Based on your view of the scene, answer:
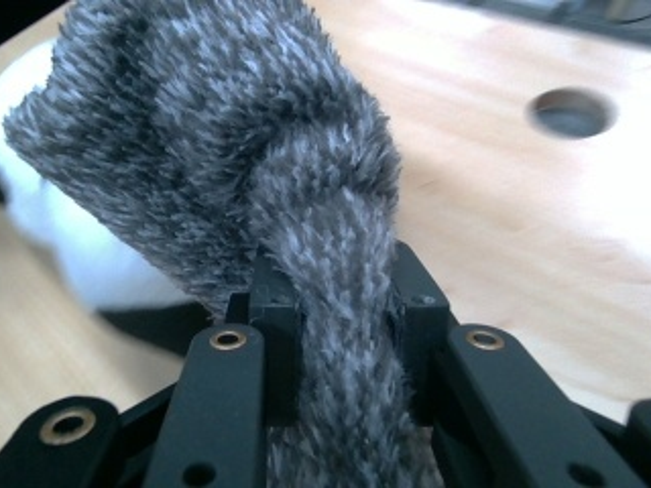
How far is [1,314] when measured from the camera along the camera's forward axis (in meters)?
0.276

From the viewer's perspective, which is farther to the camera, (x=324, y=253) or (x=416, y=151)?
(x=416, y=151)

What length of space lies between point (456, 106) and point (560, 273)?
144 millimetres

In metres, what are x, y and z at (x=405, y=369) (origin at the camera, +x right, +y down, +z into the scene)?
(0.013, 0.021, 0.075)

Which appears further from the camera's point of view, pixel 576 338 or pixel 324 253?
pixel 576 338

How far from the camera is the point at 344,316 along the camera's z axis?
74mm

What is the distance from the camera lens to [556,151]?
0.293 m

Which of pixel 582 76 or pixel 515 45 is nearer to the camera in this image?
pixel 582 76

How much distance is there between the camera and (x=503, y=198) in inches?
10.97

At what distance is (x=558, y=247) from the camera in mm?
256

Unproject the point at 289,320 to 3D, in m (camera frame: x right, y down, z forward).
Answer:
(-0.006, 0.013, 0.074)

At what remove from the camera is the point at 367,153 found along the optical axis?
8.1 cm

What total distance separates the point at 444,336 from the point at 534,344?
0.178 m

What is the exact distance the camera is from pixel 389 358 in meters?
0.073

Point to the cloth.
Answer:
(253, 153)

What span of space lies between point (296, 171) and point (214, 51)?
27 millimetres

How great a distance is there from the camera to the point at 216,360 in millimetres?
64

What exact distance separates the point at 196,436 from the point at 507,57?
37.5cm
